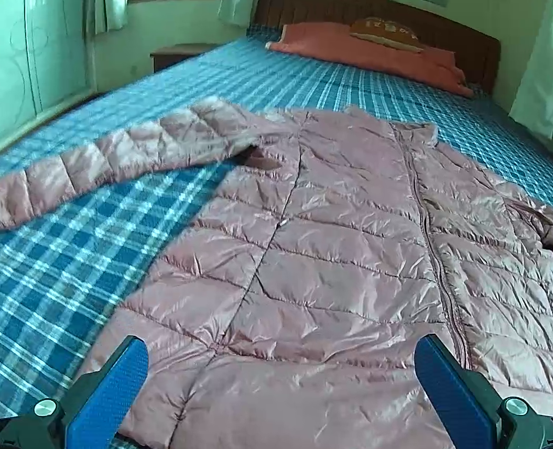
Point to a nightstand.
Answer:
(176, 54)

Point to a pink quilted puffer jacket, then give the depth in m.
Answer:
(334,266), 0.311 m

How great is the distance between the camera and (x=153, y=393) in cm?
17.8

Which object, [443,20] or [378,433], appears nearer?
[378,433]

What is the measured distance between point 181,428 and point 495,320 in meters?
0.322

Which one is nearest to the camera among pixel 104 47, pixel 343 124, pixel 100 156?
pixel 100 156

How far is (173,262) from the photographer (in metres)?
0.280

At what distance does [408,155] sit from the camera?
52.8 cm

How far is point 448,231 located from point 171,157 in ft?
1.286

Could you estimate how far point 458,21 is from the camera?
52.34 inches

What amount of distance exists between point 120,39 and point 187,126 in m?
2.052

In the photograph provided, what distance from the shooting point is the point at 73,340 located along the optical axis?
0.220 meters

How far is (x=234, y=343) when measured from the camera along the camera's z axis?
227 mm

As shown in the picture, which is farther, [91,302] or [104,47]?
[104,47]

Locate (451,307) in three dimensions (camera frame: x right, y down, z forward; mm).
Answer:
(182, 83, 289)

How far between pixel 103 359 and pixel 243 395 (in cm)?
10.5

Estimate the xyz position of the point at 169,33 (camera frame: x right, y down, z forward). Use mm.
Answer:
(-710, -1287, 1769)

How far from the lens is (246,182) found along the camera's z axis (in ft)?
1.305

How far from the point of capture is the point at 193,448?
0.157m

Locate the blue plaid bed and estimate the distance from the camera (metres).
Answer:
[19, 287], 0.249 metres
